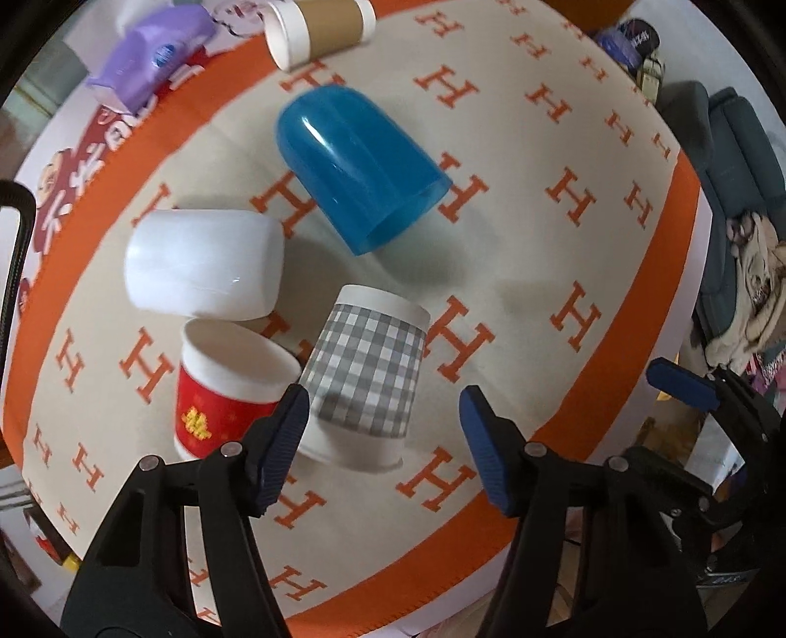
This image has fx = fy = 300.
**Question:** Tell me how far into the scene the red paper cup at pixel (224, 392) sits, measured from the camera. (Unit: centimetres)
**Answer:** ~12.9 cm.

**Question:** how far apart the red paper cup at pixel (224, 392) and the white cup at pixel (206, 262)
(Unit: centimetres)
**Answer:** ~6.9 cm.

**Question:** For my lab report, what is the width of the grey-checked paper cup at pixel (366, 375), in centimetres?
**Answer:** ~5.9 cm.

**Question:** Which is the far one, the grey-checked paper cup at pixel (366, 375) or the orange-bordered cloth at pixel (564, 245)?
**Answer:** The orange-bordered cloth.

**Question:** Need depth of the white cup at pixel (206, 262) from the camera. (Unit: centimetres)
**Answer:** ~14.0 cm.

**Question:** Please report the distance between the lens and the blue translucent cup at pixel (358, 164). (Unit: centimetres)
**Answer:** ~14.6 cm.

